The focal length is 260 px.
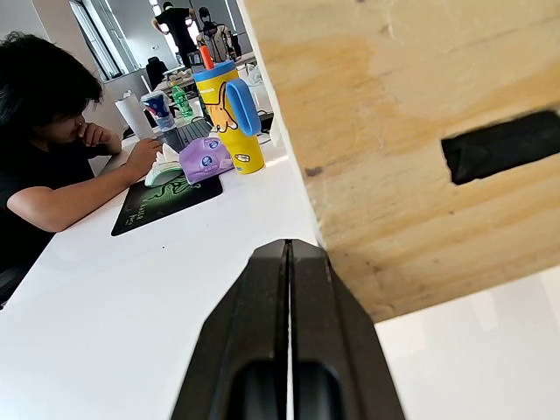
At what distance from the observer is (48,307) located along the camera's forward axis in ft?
1.33

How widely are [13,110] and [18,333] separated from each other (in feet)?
1.97

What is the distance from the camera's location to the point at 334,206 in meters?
0.09

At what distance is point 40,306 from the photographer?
0.41 meters

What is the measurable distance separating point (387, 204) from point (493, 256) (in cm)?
4.2

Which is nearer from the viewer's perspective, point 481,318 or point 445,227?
point 445,227

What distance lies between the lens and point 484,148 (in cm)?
8.3

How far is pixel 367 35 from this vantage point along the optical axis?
0.248ft

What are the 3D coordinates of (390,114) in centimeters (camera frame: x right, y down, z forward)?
(3.2, -3.5, 8.1)

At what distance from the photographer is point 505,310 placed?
8.92 inches

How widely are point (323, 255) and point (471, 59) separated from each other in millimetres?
72

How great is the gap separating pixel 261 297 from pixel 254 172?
546 mm

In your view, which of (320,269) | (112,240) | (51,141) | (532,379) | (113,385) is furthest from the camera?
(51,141)

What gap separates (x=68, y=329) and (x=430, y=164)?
1.510 feet

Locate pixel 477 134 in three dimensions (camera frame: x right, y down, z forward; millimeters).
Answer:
(59, -29, 82)

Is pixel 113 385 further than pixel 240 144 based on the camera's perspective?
No

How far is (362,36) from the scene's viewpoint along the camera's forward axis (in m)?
0.08

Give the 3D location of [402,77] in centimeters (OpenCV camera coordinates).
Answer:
(3.4, -4.5, 7.8)

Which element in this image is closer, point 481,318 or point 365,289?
point 365,289

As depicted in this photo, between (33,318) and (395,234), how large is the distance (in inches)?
21.03

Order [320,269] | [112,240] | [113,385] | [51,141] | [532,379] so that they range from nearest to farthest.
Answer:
[320,269] < [532,379] < [113,385] < [112,240] < [51,141]

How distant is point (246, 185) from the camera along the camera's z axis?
555 millimetres

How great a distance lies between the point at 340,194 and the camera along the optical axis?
0.280ft
